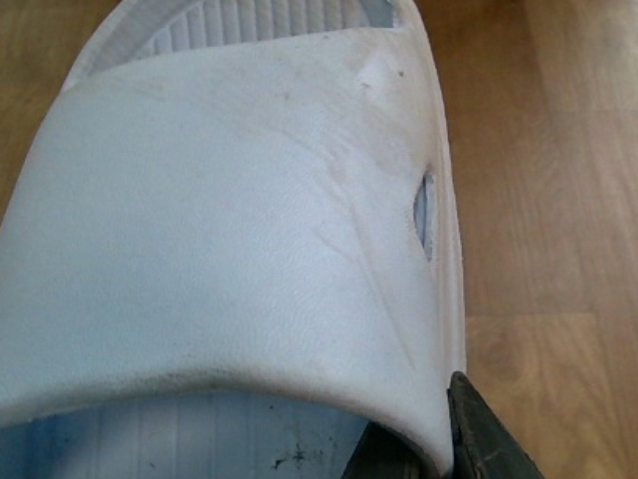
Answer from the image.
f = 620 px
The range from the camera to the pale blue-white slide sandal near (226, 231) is 3.1 inches.
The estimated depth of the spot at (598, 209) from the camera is 21.8 inches.
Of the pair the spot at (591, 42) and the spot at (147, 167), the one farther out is the spot at (591, 42).
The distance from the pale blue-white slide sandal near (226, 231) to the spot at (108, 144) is 1.1 inches.
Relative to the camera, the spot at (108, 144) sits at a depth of 3.7 inches.
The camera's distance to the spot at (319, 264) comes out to 3.0 inches.
